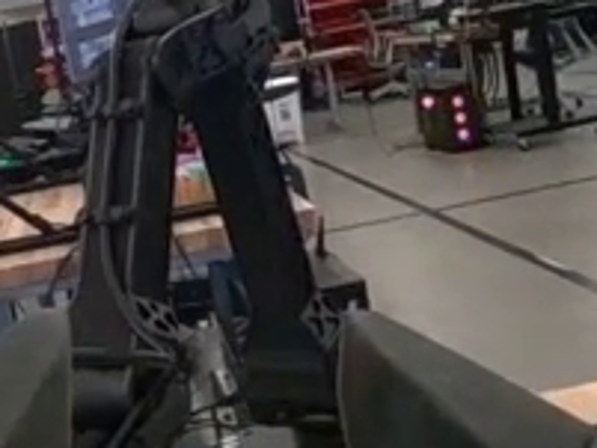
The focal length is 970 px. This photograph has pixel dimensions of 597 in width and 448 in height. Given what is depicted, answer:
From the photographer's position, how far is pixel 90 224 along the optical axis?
530 mm

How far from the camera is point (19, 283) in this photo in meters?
1.862

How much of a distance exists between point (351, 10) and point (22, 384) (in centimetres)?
608.3

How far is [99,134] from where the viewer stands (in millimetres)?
550

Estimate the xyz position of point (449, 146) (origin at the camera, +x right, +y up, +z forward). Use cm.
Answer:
(89.1, 48.0, 617.2)

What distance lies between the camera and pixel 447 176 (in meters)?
5.553

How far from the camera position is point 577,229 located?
4323 mm

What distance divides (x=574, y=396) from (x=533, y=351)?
92.92 inches

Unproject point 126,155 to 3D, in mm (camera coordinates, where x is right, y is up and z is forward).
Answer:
(-98, 39, 538)

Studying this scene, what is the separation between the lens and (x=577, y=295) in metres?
3.590

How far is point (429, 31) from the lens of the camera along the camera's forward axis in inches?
238.46

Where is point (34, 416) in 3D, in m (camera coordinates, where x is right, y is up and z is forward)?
(-0.022, -0.016, 0.079)

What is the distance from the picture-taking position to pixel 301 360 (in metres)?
0.707

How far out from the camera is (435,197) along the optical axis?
5.207 meters
